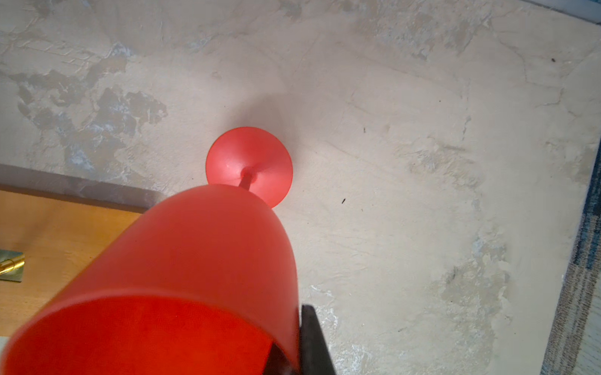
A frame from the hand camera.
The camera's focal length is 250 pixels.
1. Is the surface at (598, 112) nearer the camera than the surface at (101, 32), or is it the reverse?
The surface at (101, 32)
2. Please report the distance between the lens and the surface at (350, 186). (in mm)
266 millimeters
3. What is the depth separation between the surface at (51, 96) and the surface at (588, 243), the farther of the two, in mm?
116 millimeters
